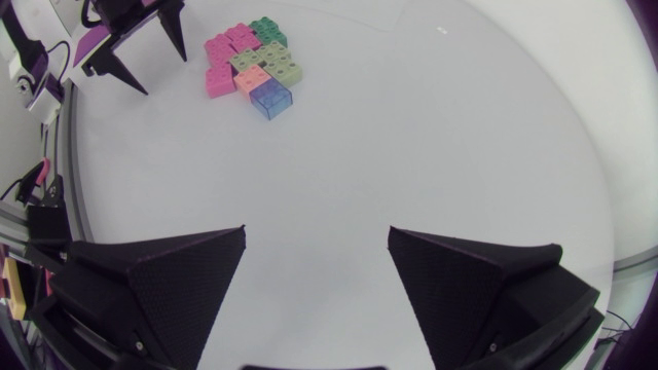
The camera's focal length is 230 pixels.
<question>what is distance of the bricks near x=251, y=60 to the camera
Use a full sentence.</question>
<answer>The estimated depth of the bricks near x=251, y=60 from the camera is 23.4 cm.</answer>
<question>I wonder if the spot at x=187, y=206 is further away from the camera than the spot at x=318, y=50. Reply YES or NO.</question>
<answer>NO</answer>
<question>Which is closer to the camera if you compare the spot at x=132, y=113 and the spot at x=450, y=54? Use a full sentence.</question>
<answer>From the camera's viewpoint, the closer of the spot at x=132, y=113 and the spot at x=450, y=54 is the spot at x=132, y=113.</answer>
